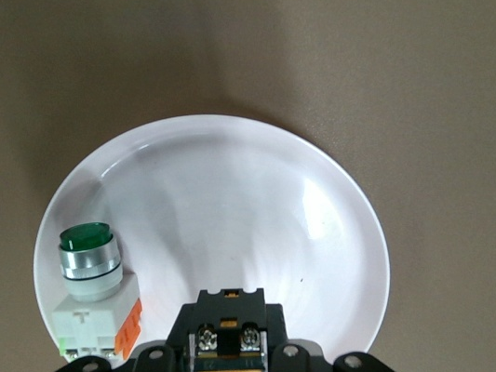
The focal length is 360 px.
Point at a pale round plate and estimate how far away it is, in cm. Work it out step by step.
Location: (214, 202)
Edge pixels: (43, 219), (385, 247)
Apparent size = √((385 − 43)² + (247 − 219)²) = 343 px
Real size ≈ 17.1 cm
Depth = focal length × real size ÷ apparent size = 360 × 17.1 ÷ 343 = 17.9 cm
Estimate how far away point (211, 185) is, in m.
0.19
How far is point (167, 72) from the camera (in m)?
0.17
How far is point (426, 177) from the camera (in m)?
0.19
